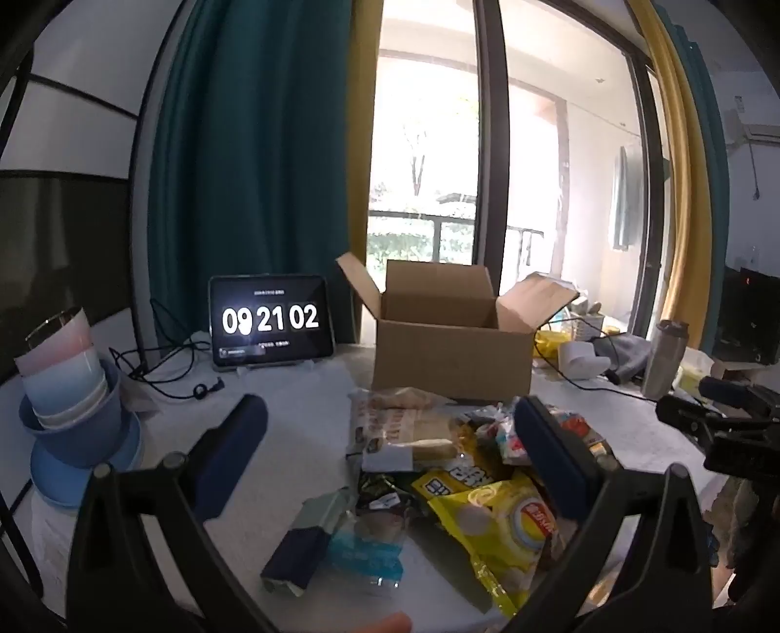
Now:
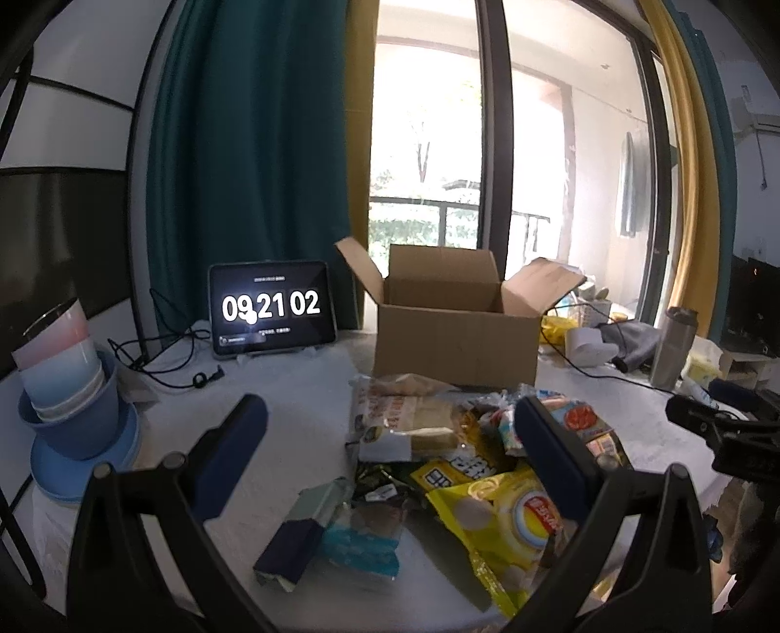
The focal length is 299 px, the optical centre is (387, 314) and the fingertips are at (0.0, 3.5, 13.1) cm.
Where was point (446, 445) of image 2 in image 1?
[446, 455]
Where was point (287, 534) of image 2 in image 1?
[293, 541]
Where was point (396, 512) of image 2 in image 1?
[398, 520]
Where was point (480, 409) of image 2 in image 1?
[476, 422]
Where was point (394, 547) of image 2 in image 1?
[398, 552]
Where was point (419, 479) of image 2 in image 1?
[420, 488]
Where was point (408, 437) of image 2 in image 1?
[408, 448]
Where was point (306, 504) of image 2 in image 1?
[311, 513]
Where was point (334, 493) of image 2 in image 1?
[339, 502]
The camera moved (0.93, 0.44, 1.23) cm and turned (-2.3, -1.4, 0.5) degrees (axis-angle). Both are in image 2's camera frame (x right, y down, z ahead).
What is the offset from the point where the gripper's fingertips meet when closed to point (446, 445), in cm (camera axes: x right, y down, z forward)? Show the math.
In image 1: (446, 455)
Lens distortion: small
With the camera's turn undone = (446, 455) rotated by (2.3, 1.4, -0.5) degrees = (454, 441)
Shift in x = 454 - 446 = 8 px, too small to triangulate
Depth ≈ 25.0 cm
Right of the camera ≈ 5.4 cm
Down from the camera ≈ 11.9 cm
From the fingertips = (right, down, depth) - fingertips = (5.4, 11.9, 25.0) - (0.0, 3.5, 13.1) = (5.4, 8.4, 11.9) cm
Is that point where the fingertips would close? no
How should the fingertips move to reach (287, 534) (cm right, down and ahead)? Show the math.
In image 1: (293, 541)
Lens distortion: too large to triangulate
Depth ≈ 17.9 cm
Right of the camera ≈ -7.9 cm
Down from the camera ≈ 17.4 cm
From the fingertips = (right, down, depth) - fingertips = (-7.9, 17.4, 17.9) - (0.0, 3.5, 13.1) = (-7.9, 13.9, 4.8) cm
Is that point where the fingertips would close? no
